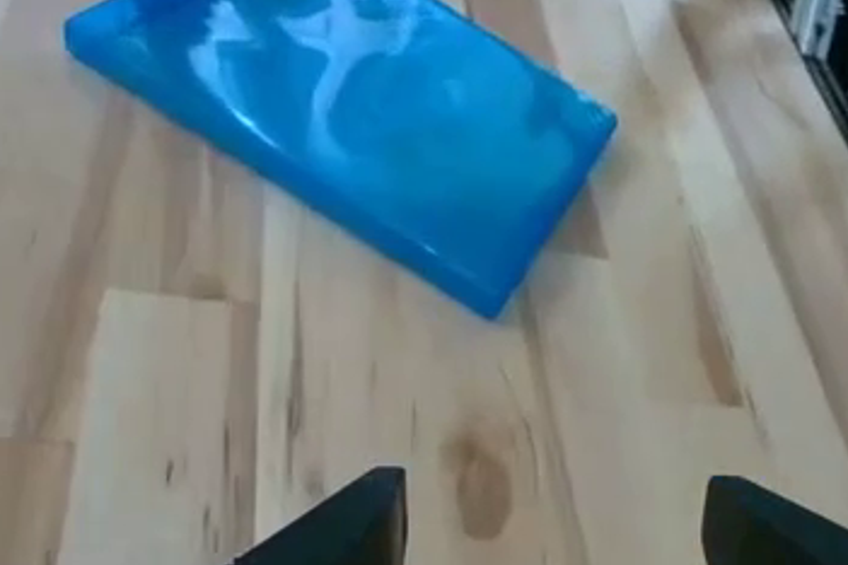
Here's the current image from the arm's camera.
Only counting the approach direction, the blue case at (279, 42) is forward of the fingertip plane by 22.2 centimetres.
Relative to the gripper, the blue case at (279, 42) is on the left.
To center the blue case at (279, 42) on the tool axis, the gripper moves 9.4 centimetres left and 7.4 centimetres up.
